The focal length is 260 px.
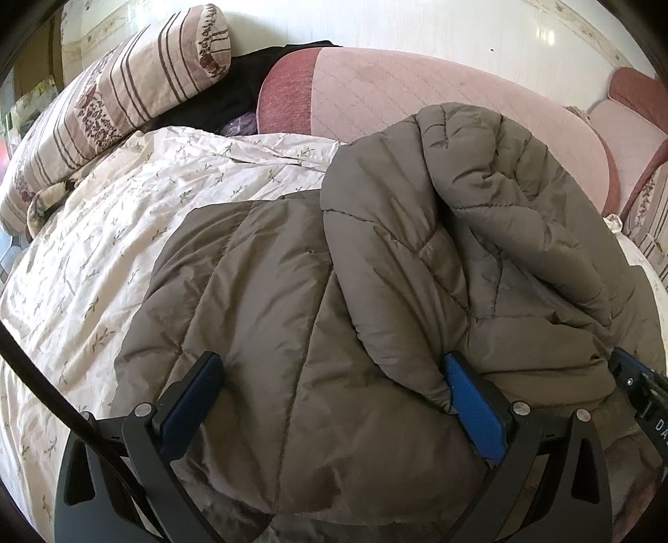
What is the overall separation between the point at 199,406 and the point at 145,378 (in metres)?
0.043

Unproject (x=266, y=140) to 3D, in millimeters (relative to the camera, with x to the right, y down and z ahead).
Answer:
(-97, -208, 334)

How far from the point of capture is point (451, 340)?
11.1cm

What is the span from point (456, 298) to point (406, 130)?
10.7cm

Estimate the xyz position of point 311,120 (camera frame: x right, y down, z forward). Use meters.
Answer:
(-0.031, -0.234, 0.325)

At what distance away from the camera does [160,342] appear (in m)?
0.106

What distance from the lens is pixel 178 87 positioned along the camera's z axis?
0.959ft

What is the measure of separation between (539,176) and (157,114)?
563mm

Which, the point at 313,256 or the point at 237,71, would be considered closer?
the point at 313,256

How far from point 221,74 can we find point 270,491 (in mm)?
535

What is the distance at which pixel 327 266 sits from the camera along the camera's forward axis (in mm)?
121

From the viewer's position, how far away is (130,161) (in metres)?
0.321

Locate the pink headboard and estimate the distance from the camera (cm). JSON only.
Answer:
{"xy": [417, 97], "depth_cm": 28.9}

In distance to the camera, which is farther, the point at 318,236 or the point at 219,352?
the point at 318,236

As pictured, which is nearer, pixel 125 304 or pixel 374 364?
pixel 374 364

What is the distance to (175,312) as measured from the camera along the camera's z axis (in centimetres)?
11.7

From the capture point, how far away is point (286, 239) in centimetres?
13.7

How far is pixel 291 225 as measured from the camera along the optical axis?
14.6 cm

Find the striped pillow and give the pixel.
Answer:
(113,100)

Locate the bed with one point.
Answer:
(105,259)
